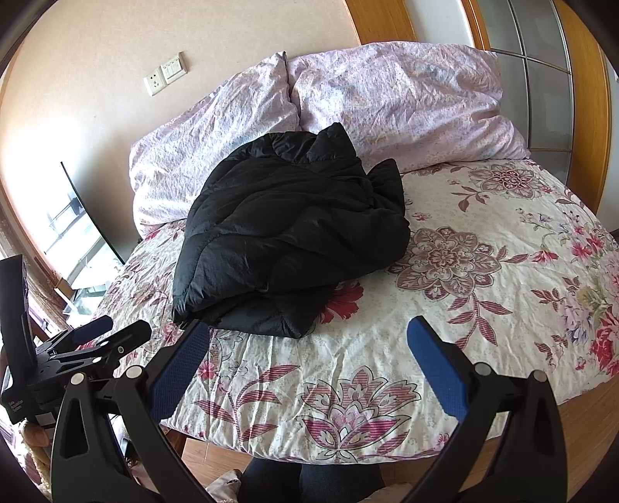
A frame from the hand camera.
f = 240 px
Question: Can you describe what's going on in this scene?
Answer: A gripper with blue pads on its jaws is held in front of a bed covered with a flower-patterned sheet. A bunched-up black quilted item, which looks like a padded jacket, lies on the bed near patterned pillows. Behind the bed are a plain wall with a socket and switch, and what looks like a wardrobe with wood-framed panels.

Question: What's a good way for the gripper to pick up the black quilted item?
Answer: Pinch a thick fold of the soft fabric between the jaws and lift slowly so it doesn't slip or drag the bedding along.

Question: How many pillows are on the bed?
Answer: Two pillows

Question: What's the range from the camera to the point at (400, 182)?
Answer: 36.2cm

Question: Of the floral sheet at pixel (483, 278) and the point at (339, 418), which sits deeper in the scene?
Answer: the floral sheet at pixel (483, 278)

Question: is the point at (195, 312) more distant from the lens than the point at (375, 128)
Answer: no

